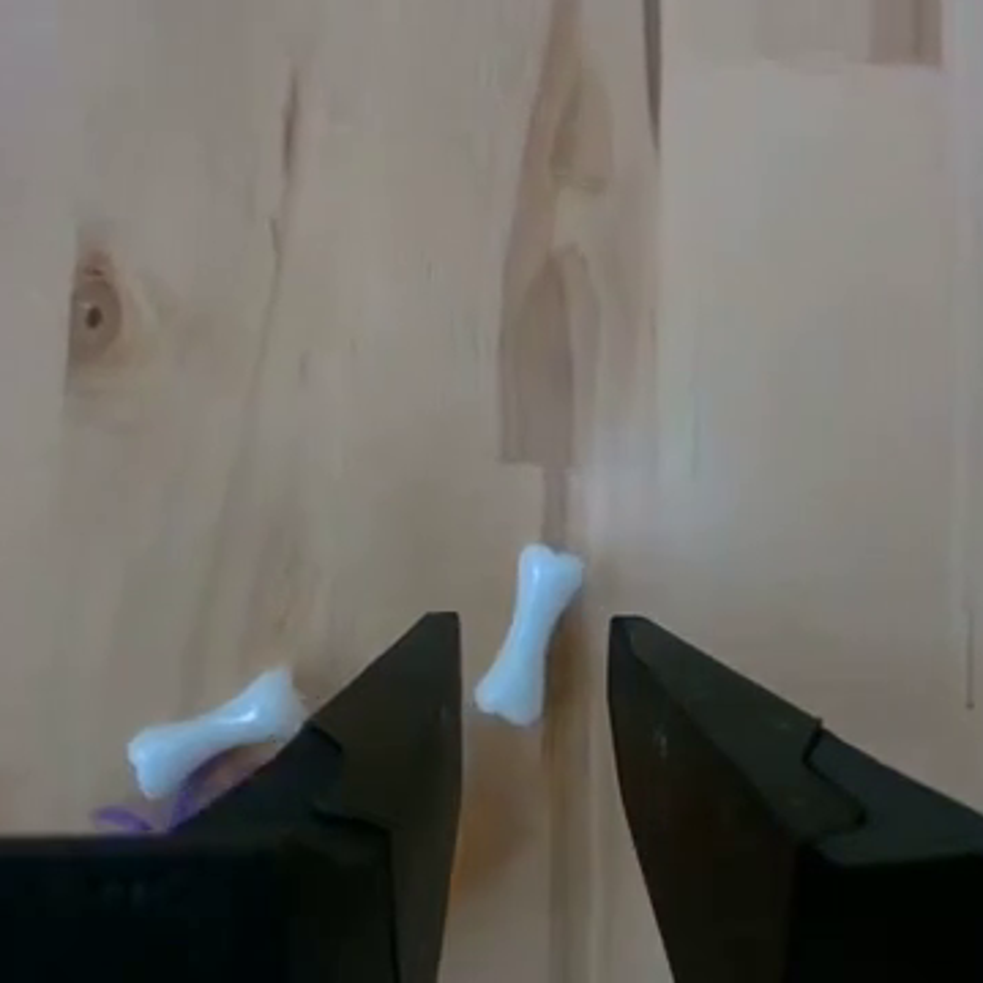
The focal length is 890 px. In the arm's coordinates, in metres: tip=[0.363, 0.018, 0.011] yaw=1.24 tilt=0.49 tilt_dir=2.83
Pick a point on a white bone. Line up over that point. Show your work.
White bone: pixel (550, 572)
Spot straight below the gripper: (531, 650)
Error right in the image ≈ 0.003 m
Error up in the image ≈ 0.010 m
Image right, in the arm's axes = (cos(yaw), sin(yaw)) = (cos(1.24), sin(1.24)) = (0.325, 0.946)
Image up, in the arm's axes = (-sin(yaw), cos(yaw)) = (-0.946, 0.325)
Move = error right · image right + error up · image up = 0.003 · (0.325, 0.946) + 0.010 · (-0.946, 0.325) = (-0.008, 0.006) m
New position = tip + move = (0.363, 0.018) + (-0.008, 0.006) = (0.355, 0.024) m
Distance to move = √((-0.008)² + 0.006²) = 0.010 m
Lined up to begin with (within 0.02 m)? 0.010 < 0.02, so yes
